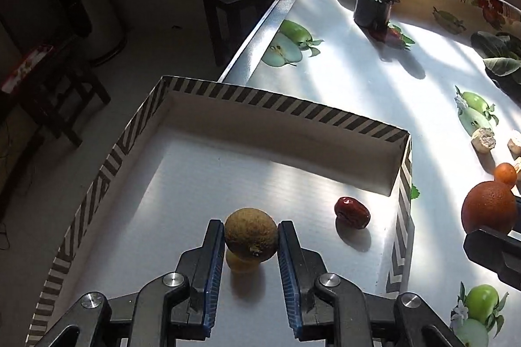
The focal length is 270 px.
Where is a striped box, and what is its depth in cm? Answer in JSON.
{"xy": [288, 109], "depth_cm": 22.6}
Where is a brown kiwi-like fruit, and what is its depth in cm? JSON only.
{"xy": [251, 238], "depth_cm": 11.1}
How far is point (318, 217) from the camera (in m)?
0.203
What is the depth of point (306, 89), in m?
0.277
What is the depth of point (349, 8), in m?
0.371
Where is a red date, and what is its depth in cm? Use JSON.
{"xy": [351, 212], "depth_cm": 18.5}
